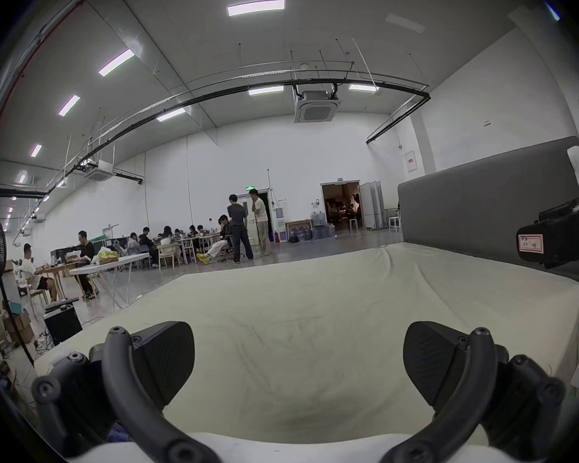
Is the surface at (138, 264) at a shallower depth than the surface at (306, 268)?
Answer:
No
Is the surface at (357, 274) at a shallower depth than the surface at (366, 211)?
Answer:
Yes
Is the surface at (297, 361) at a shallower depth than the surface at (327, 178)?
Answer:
Yes
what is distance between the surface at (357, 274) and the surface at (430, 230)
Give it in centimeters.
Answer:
68.3 centimetres
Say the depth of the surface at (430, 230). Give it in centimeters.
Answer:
104.6 centimetres
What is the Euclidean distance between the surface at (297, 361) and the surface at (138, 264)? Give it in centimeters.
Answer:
688.6 centimetres
